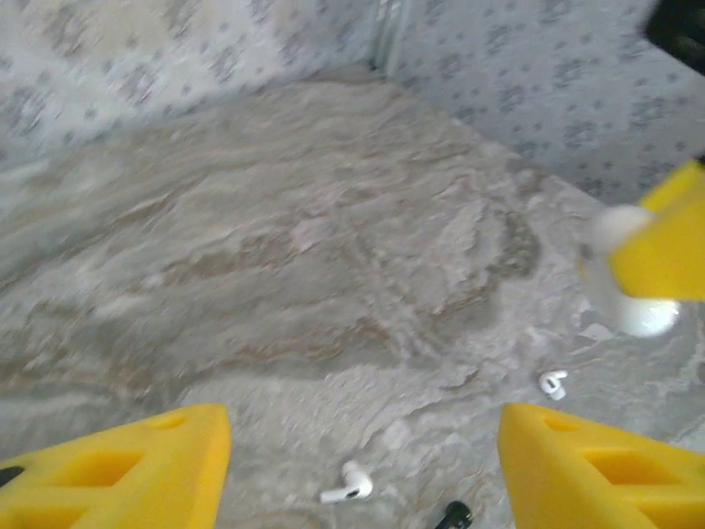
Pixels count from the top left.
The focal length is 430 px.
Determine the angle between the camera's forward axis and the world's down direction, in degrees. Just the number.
44
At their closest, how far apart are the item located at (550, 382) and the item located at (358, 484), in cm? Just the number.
16.5
